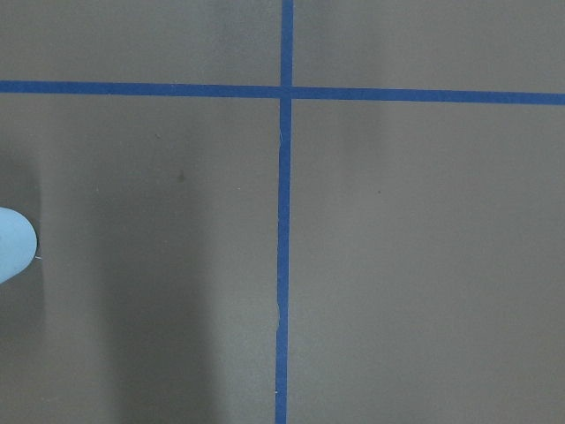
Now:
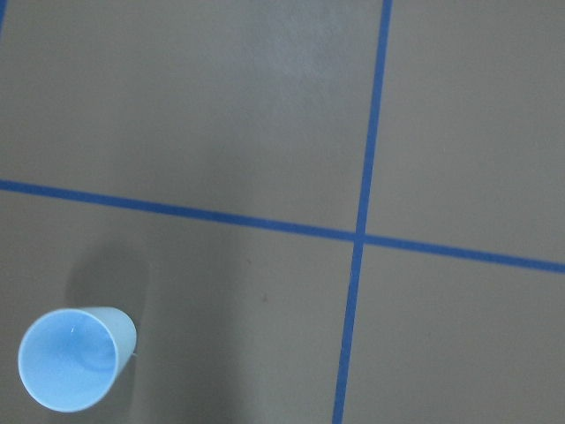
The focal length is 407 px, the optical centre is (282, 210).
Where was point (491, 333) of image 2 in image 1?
[448, 129]
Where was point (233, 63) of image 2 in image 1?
out of view
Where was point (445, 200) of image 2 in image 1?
out of view
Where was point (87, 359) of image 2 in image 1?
out of view
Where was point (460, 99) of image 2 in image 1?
out of view
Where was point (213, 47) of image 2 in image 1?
out of view
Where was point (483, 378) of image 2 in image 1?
[442, 184]
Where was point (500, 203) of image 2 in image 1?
out of view
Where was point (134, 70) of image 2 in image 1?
out of view
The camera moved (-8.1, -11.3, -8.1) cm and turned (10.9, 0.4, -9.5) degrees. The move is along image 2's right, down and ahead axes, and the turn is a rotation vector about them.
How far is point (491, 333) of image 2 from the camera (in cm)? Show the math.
In image 1: (448, 129)
Lens distortion: small
Without the rotation = (448, 129) rotated by (-10.9, -0.4, 9.5) degrees = (447, 235)
Disparity in y = 235 − 333 = -98 px
Pixels from centre = 235 − 210 = 25 px
Depth = (focal length × move down − pixels from centre × move ahead) / disparity = (407 × (-11.3) − 25 × (-8.1)) / (-98) = (-4599.1 − (-202.5)) / (-98) = -4396.6 / (-98) = 44.9 cm
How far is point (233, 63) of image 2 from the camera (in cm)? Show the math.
In image 1: out of view, so can't triangulate
Estimated depth ≈ 46.7 cm
